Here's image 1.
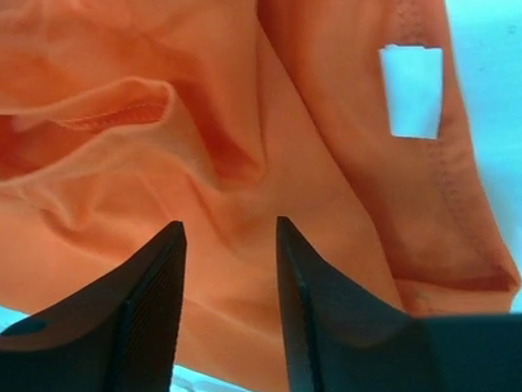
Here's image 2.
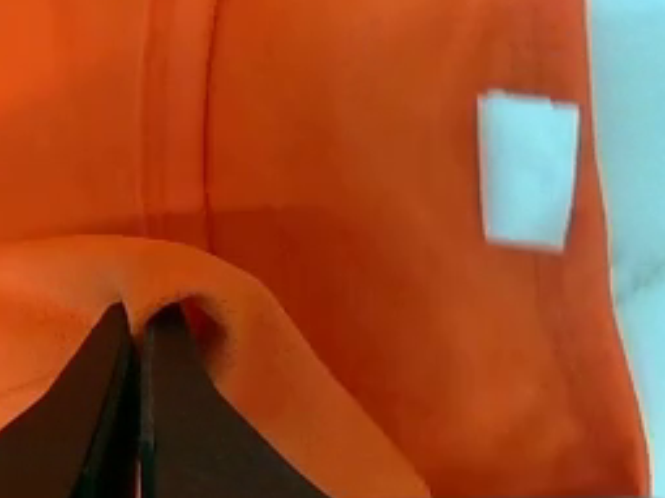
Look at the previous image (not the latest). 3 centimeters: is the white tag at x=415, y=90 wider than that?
nope

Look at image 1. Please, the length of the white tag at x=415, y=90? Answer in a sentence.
A ruler laid along the white tag at x=415, y=90 would read about 2.6 centimeters.

